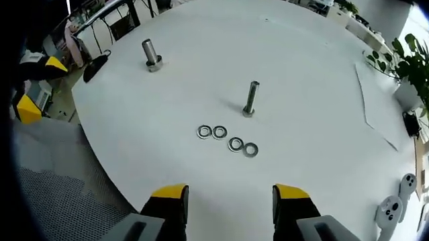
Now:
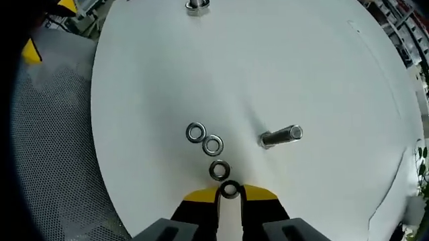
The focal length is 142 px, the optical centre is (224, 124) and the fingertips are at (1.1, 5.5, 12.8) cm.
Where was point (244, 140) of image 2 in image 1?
[235, 119]
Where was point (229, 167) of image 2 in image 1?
[238, 139]
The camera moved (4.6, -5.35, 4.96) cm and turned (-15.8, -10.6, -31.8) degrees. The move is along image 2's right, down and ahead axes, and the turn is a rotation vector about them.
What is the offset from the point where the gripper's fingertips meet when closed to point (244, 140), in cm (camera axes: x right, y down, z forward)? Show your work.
In image 1: (235, 119)
Lens distortion: small
Corrected for the turn = (235, 119) rotated by (15.8, 10.6, 31.8) degrees = (274, 94)
Shift in y = 94 - 140 = -46 px
Pixels from centre = 94 - 124 = -30 px
Depth = (focal length * move down - pixels from centre * move ahead) / shift = (142 * (-5.35) - (-30) * 4.96) / (-46) = (-759.7 - (-148.8)) / (-46) = -610.9 / (-46) = 13.3 cm
Right of the camera = (x - centre x) * depth / focal length = (244 - 224) * 13.3 / 142 = 1.9 cm
Down from the camera = (y - centre y) * depth / focal length = (140 - 124) * 13.3 / 142 = 1.5 cm
Offset = (right, down, depth) - fingertips = (1.9, 1.5, 13.3) - (1.1, 5.5, 12.8) = (0.8, -4.0, 0.5) cm
If I closed now, would that point be between the fingertips? no
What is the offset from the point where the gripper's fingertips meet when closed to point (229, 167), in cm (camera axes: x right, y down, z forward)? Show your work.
In image 1: (238, 139)
Lens distortion: small
Corrected for the turn = (238, 139) rotated by (15.8, 10.6, 31.8) degrees = (265, 114)
Shift in y = 114 - 167 = -53 px
Pixels from centre = 114 - 124 = -10 px
Depth = (focal length * move down - pixels from centre * move ahead) / shift = (142 * (-5.35) - (-10) * 4.96) / (-53) = (-759.7 - (-49.6)) / (-53) = -710.1 / (-53) = 13.4 cm
Right of the camera = (x - centre x) * depth / focal length = (229 - 224) * 13.4 / 142 = 0.5 cm
Down from the camera = (y - centre y) * depth / focal length = (167 - 124) * 13.4 / 142 = 4.1 cm
Offset = (right, down, depth) - fingertips = (0.5, 4.1, 13.4) - (1.1, 5.5, 12.8) = (-0.6, -1.4, 0.6) cm
If I closed now, would that point be between the fingertips? maybe
